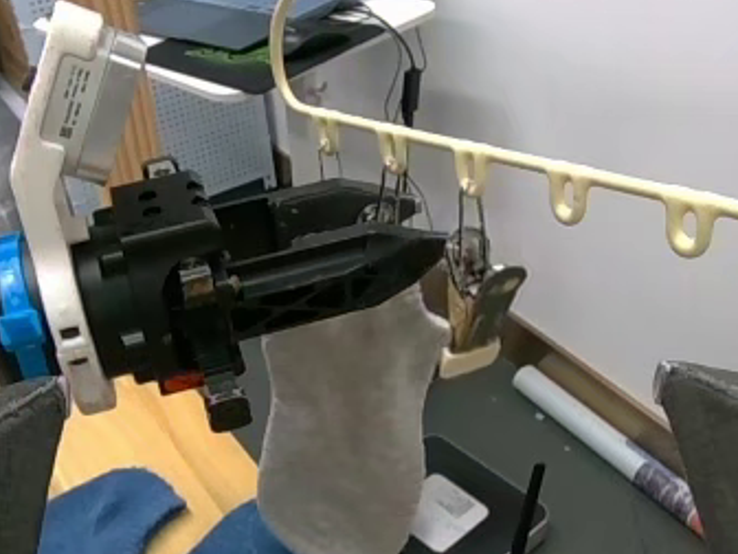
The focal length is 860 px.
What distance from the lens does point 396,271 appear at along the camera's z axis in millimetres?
265

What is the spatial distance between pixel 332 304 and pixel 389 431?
0.132 meters

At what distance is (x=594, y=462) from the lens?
4.059 ft

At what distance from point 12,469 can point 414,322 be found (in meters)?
0.253

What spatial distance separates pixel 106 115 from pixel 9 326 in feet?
0.211

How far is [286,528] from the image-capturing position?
416 mm

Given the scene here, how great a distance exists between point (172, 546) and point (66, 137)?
0.271 meters

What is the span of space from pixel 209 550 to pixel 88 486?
87 millimetres

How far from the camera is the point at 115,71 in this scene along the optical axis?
22.9 cm

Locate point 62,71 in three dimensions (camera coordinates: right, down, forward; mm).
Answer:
(-81, -54, 222)

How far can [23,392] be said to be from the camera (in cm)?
9.4

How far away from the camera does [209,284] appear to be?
0.234m

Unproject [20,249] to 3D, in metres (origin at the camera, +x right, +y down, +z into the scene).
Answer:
(-0.102, -0.008, 0.243)

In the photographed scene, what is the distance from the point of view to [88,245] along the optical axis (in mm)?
238

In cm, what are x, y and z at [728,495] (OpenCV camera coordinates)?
(3.8, 2.3, 9.4)

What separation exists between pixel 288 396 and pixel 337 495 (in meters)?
0.064

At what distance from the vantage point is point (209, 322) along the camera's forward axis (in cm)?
23.8

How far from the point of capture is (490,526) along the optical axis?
106.6 cm
